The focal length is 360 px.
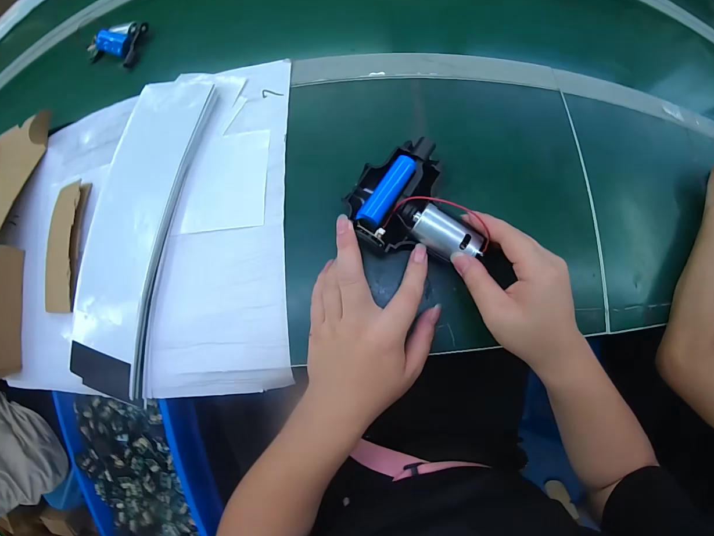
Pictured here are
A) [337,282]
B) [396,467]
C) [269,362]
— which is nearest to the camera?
[337,282]

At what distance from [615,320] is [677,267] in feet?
0.470

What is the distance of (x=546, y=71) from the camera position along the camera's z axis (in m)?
0.366

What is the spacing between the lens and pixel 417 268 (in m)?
0.297

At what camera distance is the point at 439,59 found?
0.365m

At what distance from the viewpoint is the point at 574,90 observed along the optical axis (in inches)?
14.03

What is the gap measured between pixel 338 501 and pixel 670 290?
49.0 centimetres

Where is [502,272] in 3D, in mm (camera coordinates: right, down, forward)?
(116, 1, 270)

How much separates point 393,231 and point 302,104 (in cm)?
18.0

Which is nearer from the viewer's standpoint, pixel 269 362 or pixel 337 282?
pixel 337 282

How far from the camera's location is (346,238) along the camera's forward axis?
285mm

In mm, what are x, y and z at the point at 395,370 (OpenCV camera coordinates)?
(31, 83, 278)

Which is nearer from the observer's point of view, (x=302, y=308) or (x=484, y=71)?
(x=302, y=308)

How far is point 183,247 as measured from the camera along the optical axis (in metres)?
0.334

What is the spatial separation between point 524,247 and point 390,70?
0.253m

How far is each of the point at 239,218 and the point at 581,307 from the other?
35.8cm

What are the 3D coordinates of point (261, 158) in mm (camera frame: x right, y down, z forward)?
(-98, -114, 345)

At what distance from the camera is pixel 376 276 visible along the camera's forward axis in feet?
1.084

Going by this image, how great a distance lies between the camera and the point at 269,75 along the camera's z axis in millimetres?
360

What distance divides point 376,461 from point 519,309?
0.789 ft

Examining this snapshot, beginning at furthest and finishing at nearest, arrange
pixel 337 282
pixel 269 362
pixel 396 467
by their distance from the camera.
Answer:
pixel 396 467 > pixel 269 362 > pixel 337 282

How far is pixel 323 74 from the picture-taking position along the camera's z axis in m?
0.360

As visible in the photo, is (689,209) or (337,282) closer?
(337,282)
